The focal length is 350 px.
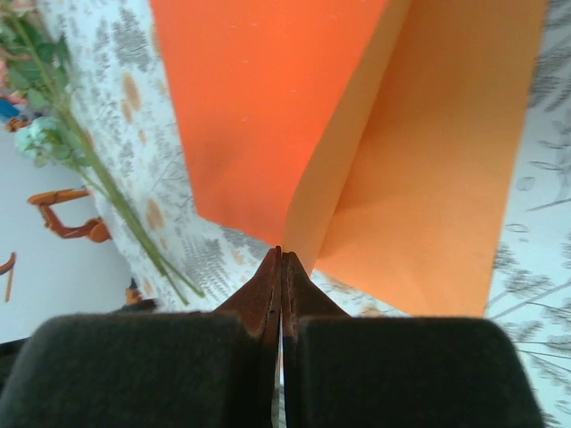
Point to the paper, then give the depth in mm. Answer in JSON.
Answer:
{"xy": [268, 107], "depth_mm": 235}

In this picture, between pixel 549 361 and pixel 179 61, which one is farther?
pixel 179 61

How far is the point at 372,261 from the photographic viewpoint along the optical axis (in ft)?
0.73

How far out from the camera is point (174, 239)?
48.1 centimetres

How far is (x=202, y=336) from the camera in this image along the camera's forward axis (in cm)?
3.3

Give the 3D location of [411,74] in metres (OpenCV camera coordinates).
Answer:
(0.056, -0.062, 0.156)

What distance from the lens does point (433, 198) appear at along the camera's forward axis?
17.4 cm

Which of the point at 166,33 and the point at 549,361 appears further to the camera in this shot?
the point at 166,33

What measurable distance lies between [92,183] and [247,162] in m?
0.56

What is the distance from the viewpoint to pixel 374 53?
0.16 m

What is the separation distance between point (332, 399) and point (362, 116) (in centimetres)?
16.5

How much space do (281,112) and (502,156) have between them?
0.432ft

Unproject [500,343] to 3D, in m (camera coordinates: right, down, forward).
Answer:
(0.020, 0.012, 0.033)

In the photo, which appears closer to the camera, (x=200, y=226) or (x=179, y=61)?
(x=179, y=61)

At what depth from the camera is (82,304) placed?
791 millimetres

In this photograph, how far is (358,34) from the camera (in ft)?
0.55

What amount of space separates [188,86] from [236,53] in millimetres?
78

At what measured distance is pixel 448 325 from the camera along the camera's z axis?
34 mm
